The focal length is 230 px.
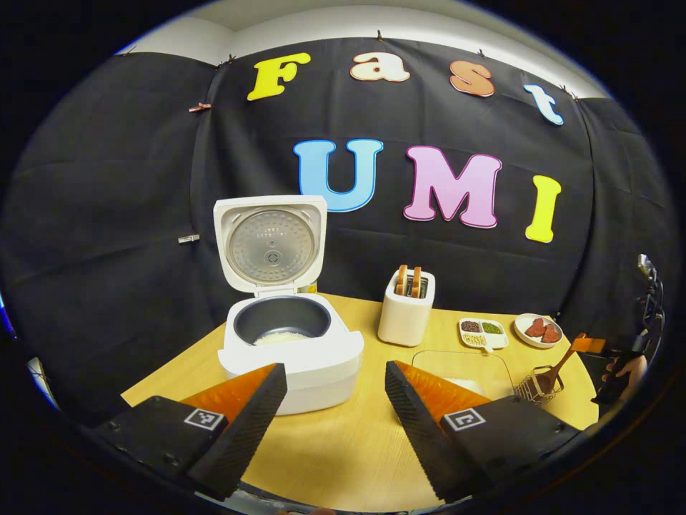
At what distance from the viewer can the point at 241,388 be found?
99 millimetres

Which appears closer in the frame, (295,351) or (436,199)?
(295,351)

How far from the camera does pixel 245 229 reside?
440 millimetres

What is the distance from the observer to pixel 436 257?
0.778 m

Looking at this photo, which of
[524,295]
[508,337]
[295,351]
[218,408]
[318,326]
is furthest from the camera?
[524,295]

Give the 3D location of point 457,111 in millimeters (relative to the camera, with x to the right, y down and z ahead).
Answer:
(408, -584, 571)

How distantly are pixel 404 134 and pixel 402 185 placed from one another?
0.216 metres

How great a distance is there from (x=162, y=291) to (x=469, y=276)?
122.9 cm

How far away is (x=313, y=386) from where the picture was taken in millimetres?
280

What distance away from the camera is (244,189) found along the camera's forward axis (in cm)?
83.1

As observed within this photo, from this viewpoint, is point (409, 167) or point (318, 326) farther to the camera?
point (409, 167)

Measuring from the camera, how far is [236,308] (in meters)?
0.454

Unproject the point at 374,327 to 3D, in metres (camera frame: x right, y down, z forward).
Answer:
(0.093, 0.235, 0.642)

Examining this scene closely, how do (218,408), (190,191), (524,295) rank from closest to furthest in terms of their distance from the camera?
1. (218,408)
2. (524,295)
3. (190,191)

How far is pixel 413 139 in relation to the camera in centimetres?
66.6

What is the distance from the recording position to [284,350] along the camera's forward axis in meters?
0.284

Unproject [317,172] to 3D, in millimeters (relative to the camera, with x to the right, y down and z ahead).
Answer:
(-91, -355, 780)

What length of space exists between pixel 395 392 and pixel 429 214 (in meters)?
0.727

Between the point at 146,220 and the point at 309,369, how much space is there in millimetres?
883

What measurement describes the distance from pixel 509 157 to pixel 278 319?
95.1 cm

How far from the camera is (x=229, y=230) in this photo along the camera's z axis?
1.399 feet

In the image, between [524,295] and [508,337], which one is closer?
[508,337]

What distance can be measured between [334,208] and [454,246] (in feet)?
1.511
